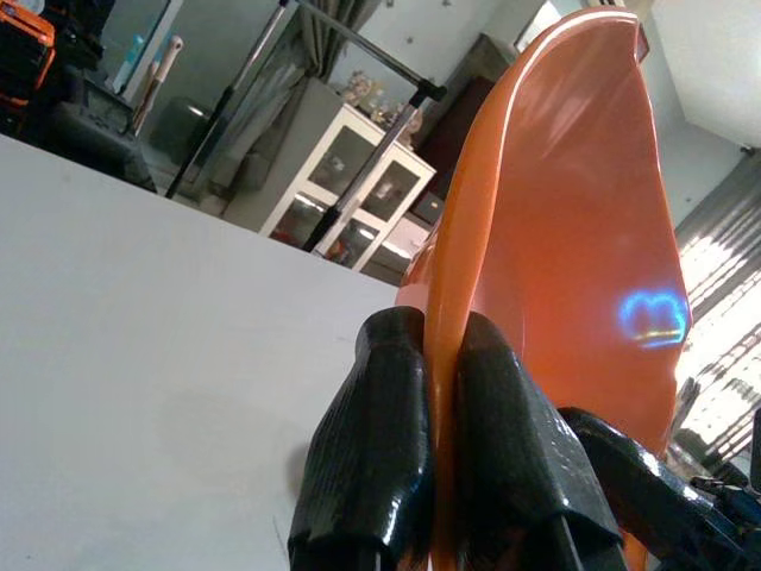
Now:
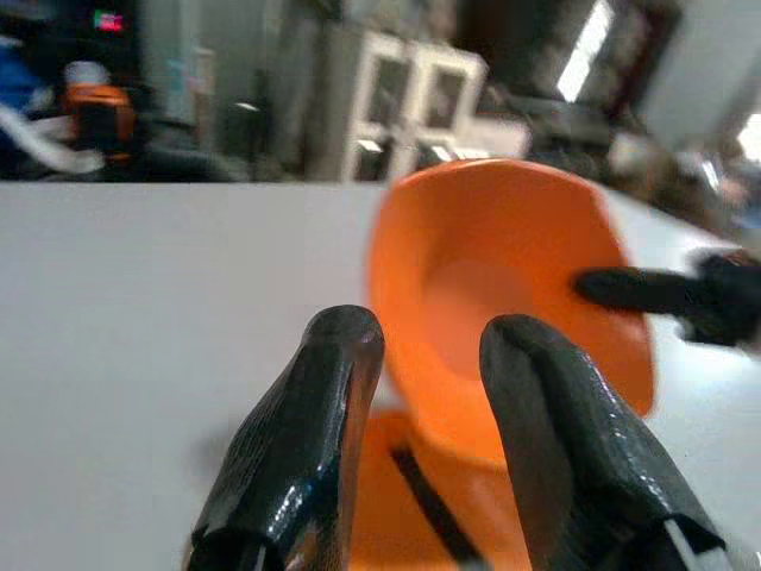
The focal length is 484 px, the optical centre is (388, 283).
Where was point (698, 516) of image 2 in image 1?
on the gripper
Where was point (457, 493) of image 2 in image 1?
out of view
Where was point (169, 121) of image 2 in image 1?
[107, 93]
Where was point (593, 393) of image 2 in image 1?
on the gripper
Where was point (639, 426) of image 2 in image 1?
on the gripper
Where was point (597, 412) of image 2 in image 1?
on the gripper
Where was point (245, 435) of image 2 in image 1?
on the gripper
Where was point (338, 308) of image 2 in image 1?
on the gripper
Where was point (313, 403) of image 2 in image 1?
on the gripper
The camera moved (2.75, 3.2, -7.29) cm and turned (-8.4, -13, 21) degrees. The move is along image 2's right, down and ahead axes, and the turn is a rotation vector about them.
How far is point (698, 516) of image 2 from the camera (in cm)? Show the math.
Match in image 1: it moves with the camera, so can't triangulate
Depth by eye ~ 5.9 cm
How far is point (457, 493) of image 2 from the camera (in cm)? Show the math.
Match in image 1: out of view, so can't triangulate
Depth by eye ~ 30.9 cm
